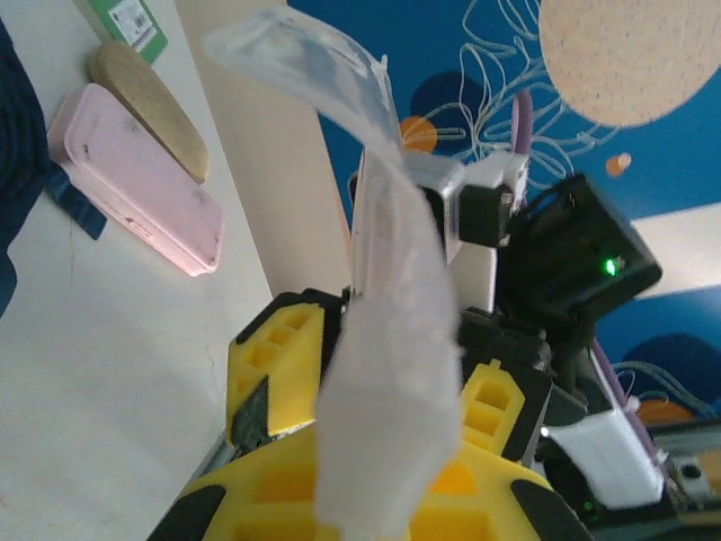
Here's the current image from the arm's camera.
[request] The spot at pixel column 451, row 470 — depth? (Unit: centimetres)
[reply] 6.9
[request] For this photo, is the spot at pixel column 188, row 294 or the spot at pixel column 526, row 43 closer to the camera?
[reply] spot at pixel column 188, row 294
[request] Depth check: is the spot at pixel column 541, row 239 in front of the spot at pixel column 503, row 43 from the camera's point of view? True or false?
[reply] true
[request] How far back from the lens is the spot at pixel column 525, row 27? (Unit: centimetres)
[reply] 57.4
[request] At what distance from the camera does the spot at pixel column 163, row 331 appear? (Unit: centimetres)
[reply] 43.2
